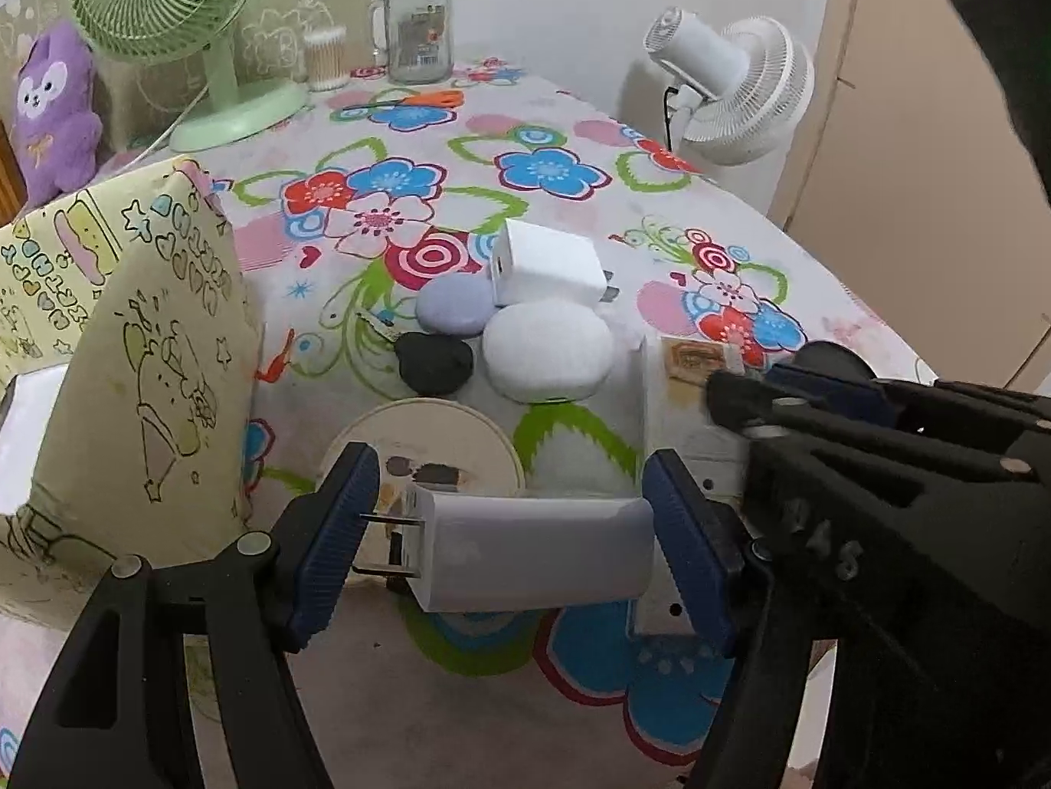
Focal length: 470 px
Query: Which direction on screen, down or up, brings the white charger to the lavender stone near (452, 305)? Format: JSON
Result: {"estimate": "up"}
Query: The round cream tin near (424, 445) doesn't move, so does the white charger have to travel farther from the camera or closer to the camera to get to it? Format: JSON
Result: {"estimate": "farther"}
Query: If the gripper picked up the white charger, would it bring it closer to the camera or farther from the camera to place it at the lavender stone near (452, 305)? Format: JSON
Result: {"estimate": "farther"}
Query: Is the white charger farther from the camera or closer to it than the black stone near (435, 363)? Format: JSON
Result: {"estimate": "closer"}
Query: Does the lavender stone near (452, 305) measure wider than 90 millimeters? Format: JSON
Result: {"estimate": false}
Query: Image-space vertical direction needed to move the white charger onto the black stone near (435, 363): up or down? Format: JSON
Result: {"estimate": "up"}
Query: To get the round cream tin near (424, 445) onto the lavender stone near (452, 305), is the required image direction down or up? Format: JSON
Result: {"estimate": "up"}
